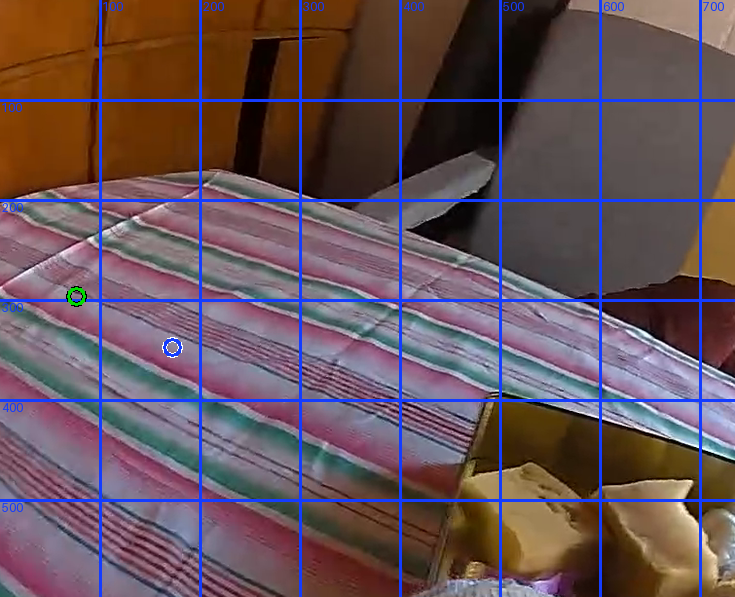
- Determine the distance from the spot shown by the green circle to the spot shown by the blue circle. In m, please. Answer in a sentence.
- It comes to 0.130 m.
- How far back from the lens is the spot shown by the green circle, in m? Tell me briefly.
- Maybe 0.482 m.
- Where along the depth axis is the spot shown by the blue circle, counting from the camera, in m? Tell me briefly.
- About 0.430 m.
